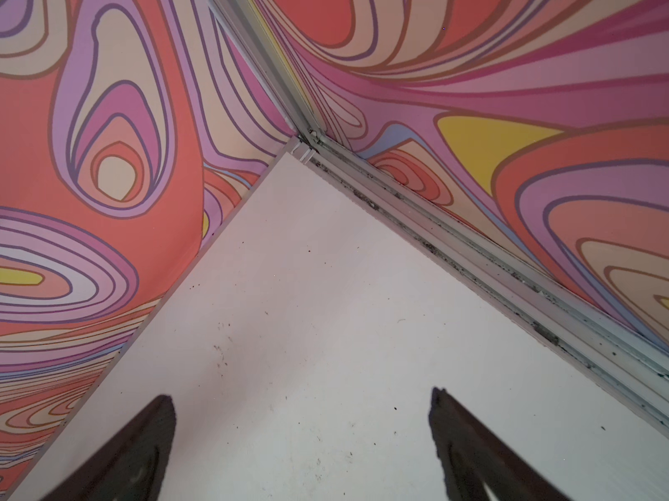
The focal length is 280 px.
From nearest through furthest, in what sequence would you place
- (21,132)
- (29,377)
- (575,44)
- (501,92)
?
(575,44), (501,92), (21,132), (29,377)

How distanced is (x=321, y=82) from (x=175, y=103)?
0.681 ft

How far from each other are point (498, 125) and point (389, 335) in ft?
0.744

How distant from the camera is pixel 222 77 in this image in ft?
1.298

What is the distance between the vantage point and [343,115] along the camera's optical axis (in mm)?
404

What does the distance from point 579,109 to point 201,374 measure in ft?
1.624

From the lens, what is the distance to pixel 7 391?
0.424 m

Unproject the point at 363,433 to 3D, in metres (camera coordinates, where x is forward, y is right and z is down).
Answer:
(0.322, 0.031, 0.193)

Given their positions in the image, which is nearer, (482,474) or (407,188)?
(482,474)

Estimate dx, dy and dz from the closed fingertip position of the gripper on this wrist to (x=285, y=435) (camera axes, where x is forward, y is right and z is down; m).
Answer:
(0.257, -0.050, 0.169)

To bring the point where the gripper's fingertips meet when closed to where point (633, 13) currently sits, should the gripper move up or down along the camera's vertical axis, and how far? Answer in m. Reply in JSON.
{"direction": "up", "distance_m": 0.131}

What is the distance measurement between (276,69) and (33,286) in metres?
0.483

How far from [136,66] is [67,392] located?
23.77 inches

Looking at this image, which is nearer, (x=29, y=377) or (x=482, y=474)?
(x=482, y=474)

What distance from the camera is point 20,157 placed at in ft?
0.952

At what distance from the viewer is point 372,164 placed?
0.488 meters

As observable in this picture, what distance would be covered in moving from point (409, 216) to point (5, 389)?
734 millimetres

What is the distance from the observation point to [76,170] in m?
0.336

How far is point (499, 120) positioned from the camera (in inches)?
8.04

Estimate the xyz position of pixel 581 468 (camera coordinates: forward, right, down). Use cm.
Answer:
(26.2, 20.2, 16.9)

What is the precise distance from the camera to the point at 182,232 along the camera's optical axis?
0.490 metres

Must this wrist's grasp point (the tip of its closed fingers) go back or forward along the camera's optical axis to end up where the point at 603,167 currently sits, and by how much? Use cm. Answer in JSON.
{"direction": "forward", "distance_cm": 8.7}

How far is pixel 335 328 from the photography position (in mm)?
371

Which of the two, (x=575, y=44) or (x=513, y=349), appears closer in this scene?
(x=575, y=44)

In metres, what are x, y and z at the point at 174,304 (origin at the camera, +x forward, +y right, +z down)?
(0.491, -0.300, 0.095)

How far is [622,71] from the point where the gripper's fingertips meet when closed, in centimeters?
18.4

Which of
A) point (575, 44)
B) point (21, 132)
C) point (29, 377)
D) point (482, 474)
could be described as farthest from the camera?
point (29, 377)
